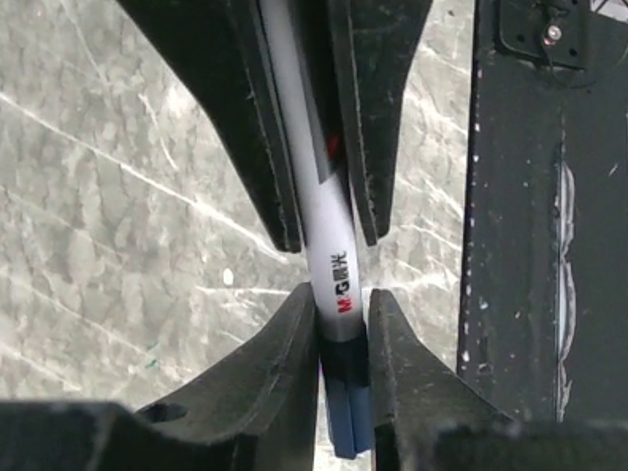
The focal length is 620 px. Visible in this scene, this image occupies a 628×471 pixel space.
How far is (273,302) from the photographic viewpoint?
1.101ft

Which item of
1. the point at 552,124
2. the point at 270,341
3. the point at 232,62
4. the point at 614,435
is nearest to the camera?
the point at 614,435

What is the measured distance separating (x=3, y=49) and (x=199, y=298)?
16.3 centimetres

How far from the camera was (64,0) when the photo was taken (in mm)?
345

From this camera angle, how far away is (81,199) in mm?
326

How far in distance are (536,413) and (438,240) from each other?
0.116 meters

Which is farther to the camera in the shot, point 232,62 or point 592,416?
point 592,416

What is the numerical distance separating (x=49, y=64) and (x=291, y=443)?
11.93 inches

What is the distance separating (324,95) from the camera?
0.311ft

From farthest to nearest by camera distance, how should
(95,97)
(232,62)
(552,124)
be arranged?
(552,124) > (95,97) > (232,62)

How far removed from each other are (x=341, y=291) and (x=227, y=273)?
0.216 metres

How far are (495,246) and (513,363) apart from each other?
0.070 m

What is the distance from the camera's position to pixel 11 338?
30.7 cm

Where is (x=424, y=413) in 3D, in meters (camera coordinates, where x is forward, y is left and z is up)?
(0.077, -0.014, -0.022)

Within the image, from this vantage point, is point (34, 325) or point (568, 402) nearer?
point (34, 325)

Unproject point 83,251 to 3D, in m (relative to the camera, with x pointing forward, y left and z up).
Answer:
(0.321, 0.114, -0.008)

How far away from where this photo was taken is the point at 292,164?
0.104 metres

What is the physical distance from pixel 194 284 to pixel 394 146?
0.245 metres

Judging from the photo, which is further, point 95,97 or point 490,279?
point 490,279

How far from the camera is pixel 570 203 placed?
0.383 meters

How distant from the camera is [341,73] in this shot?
0.277ft

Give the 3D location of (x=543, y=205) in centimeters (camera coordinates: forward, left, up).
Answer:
(38.1, -14.5, 1.9)

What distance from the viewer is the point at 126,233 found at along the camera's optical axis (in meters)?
0.327
